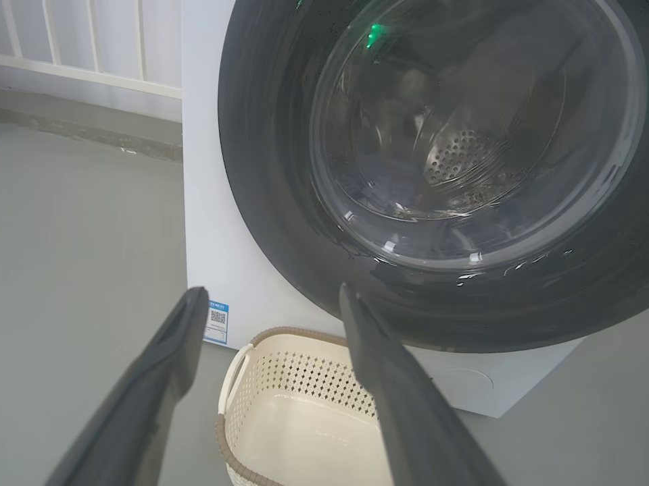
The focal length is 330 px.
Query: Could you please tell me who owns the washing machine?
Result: I'm sorry, but the photo can't tell me who owns it.
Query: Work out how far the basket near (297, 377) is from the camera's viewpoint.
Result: 56.3 cm.
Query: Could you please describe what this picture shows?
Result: A gripper's two dark fingers reach toward a cream basket with small holes on a grey floor, in front of a white washing machine with a large round dark-rimmed door.
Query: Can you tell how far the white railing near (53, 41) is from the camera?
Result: 87.9 cm.
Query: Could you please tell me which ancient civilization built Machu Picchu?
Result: The Inca civilization
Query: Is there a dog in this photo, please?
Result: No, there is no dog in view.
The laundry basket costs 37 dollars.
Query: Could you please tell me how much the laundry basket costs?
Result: The laundry basket costs 37 dollars.
